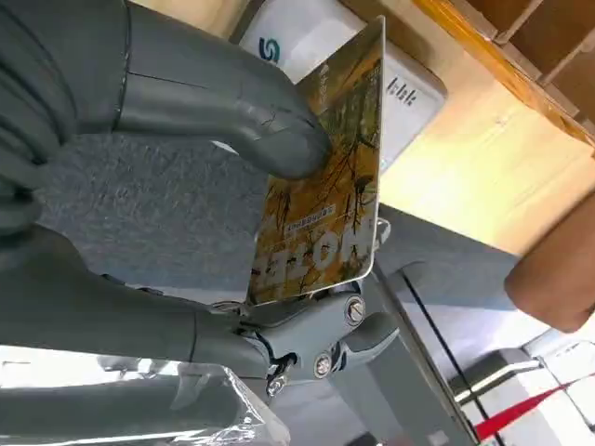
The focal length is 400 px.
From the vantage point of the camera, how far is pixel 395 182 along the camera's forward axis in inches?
13.11

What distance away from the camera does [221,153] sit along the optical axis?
4.039ft

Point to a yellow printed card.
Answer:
(319, 186)

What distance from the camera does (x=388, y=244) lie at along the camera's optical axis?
1929mm

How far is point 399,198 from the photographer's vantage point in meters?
0.349

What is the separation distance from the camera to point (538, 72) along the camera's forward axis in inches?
6.12

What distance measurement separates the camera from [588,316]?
20.20 inches

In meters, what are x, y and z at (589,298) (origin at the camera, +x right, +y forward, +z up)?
(0.382, 0.504, -0.099)

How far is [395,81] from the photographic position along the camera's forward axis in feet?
0.731

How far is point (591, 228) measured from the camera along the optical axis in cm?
48.0

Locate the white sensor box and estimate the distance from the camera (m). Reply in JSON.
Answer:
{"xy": [404, 104], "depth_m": 0.233}
